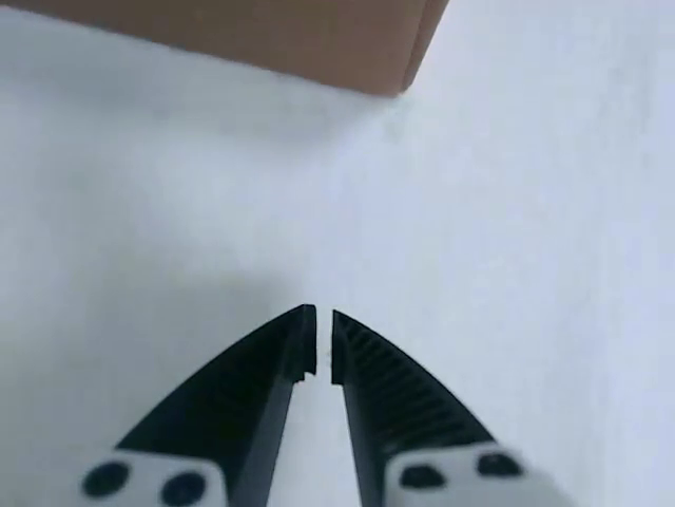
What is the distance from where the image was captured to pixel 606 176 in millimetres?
179

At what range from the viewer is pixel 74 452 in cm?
14.7

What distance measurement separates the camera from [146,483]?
7.2 centimetres

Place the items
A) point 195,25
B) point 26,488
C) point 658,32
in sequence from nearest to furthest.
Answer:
point 26,488 → point 195,25 → point 658,32

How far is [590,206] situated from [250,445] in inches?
5.86

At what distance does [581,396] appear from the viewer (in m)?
0.156

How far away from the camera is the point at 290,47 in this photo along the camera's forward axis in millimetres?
166

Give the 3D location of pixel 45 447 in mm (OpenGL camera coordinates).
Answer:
(-94, -60, -148)

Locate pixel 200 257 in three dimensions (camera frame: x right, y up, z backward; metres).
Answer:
(-0.051, -0.001, -0.166)

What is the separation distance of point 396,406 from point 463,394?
0.068 meters

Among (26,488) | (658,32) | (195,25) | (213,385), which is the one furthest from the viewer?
(658,32)

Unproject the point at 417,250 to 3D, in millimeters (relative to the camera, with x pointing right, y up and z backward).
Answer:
(25, 1, -168)

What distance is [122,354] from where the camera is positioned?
0.512 feet

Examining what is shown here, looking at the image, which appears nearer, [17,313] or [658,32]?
[17,313]

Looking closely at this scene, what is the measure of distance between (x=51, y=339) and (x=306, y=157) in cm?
10.6

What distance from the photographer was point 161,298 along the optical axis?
162mm

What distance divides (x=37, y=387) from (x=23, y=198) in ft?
0.219

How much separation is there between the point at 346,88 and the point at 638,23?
5.06 inches

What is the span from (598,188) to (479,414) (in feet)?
0.309

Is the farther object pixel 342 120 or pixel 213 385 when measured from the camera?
pixel 342 120

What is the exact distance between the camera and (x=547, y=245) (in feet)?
0.558

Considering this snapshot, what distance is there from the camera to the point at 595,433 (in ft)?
0.502
